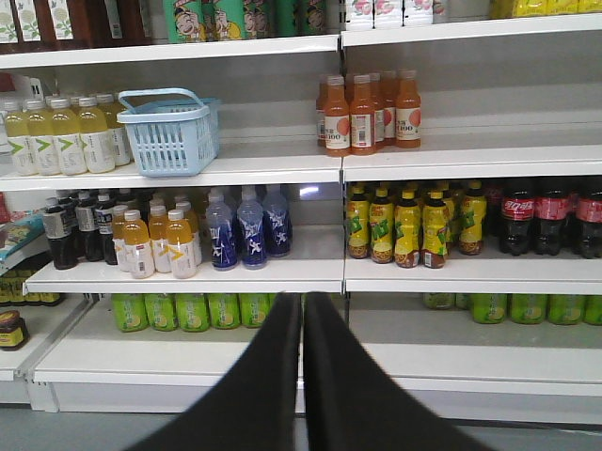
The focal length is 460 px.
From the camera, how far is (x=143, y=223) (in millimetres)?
1246

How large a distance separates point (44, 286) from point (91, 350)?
24.7 centimetres

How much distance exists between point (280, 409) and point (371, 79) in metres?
1.187

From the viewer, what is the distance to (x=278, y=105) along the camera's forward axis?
1.404 meters

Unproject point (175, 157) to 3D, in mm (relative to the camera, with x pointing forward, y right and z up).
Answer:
(1092, -289, 127)

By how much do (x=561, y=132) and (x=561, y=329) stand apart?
0.560 m

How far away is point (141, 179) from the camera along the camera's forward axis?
114.5 cm

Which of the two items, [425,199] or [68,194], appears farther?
[68,194]

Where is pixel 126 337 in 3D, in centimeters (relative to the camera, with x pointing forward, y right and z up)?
(144.5, -53.2, -39.3)

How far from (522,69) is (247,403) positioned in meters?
1.431

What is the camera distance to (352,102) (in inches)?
45.82

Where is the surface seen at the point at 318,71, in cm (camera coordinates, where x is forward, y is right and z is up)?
(135.9, 5.8, 40.9)

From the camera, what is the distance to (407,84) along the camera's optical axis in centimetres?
119.7

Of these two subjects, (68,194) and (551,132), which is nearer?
(551,132)

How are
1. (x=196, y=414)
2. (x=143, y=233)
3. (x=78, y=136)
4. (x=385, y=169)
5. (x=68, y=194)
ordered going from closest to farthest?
(x=196, y=414)
(x=385, y=169)
(x=78, y=136)
(x=143, y=233)
(x=68, y=194)

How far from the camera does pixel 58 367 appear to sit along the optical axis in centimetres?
133.5

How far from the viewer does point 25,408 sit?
1.419 m

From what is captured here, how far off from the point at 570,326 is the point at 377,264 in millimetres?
603

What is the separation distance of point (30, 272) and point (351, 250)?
1.064 meters

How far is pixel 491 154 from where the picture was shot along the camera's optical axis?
1.110m

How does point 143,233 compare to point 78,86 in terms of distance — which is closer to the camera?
point 143,233

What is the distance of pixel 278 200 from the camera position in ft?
4.291

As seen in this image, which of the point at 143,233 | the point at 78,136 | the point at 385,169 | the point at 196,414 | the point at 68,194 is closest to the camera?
the point at 196,414
